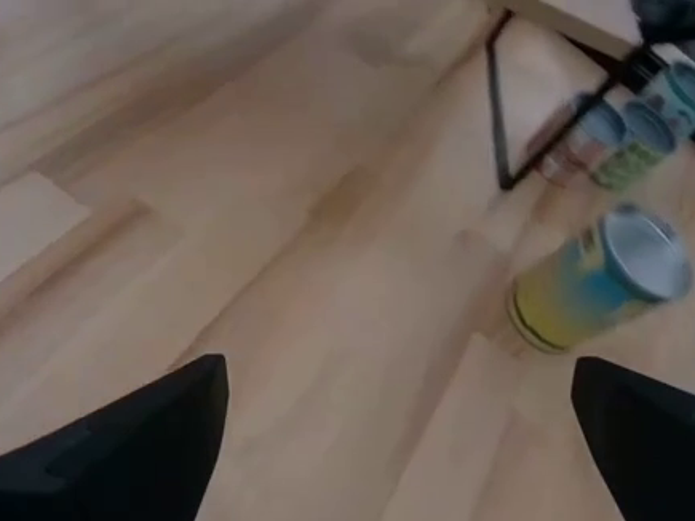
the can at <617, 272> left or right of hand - right
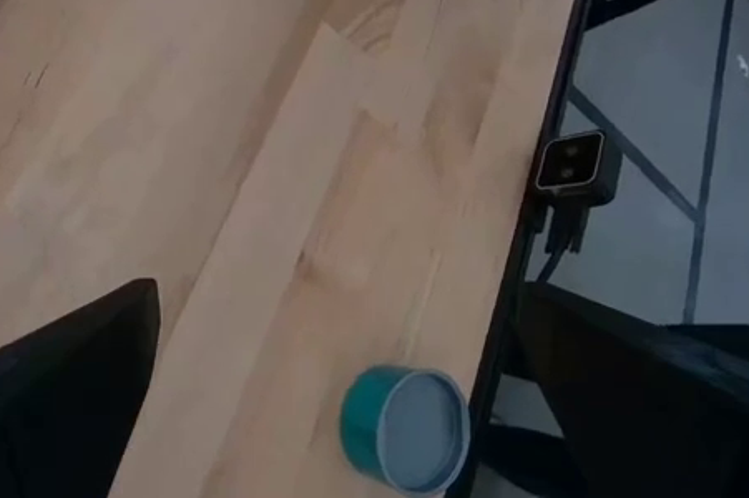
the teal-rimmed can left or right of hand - right
